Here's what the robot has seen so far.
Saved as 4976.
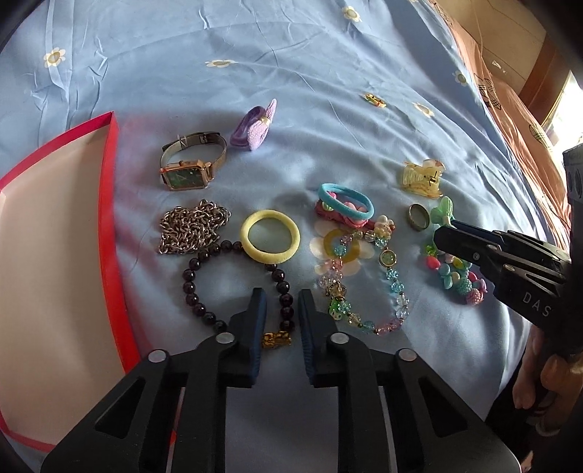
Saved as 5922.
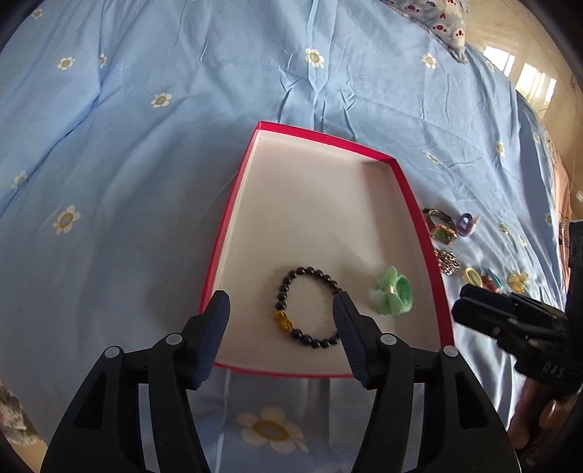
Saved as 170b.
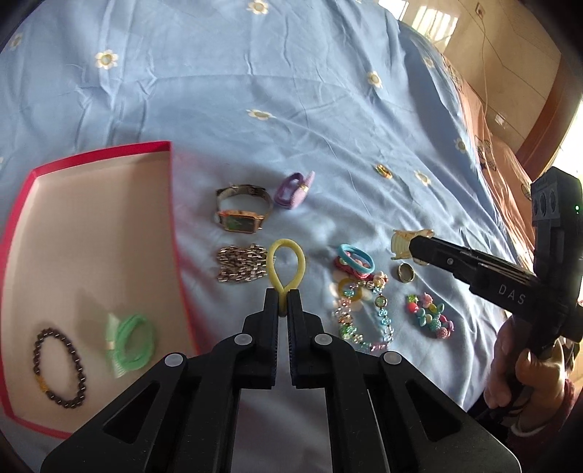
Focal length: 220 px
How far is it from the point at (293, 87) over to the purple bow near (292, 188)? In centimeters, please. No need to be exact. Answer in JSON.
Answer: {"result_cm": 29}
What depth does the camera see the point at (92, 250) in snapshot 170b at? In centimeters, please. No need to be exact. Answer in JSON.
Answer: {"result_cm": 15}
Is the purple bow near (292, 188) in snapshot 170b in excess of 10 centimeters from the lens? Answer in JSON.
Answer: {"result": true}
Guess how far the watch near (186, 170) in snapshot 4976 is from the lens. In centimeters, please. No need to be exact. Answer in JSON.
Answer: {"result_cm": 14}
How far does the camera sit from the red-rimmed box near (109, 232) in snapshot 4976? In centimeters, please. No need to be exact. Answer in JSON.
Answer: {"result_cm": 12}
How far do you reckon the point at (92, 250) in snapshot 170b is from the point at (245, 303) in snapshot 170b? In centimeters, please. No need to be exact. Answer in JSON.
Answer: {"result_cm": 15}
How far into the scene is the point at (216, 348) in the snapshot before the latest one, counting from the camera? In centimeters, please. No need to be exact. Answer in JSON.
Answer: {"result_cm": 8}
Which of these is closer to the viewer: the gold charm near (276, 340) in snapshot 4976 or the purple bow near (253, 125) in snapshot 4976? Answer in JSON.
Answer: {"result": "gold charm"}
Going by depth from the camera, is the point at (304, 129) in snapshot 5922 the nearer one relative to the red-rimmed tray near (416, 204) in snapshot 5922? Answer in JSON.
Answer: {"result": false}
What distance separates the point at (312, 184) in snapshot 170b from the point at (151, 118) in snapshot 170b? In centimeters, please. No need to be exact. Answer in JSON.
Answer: {"result_cm": 27}
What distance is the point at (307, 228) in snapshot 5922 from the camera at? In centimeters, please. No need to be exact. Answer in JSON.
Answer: {"result_cm": 22}
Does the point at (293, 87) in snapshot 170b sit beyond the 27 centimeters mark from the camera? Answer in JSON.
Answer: {"result": true}
